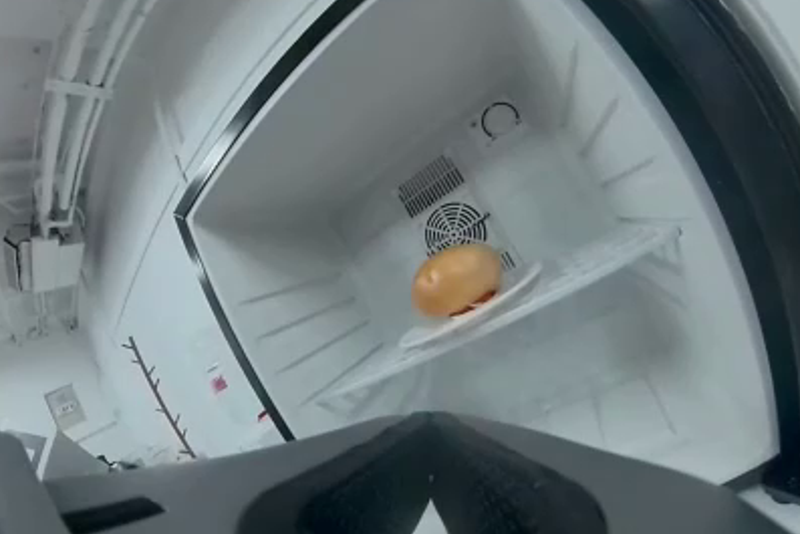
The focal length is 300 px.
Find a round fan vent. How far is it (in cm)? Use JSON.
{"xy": [454, 226], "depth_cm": 38.0}
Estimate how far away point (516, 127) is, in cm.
33.8
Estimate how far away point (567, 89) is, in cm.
21.1
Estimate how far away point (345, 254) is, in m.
0.44
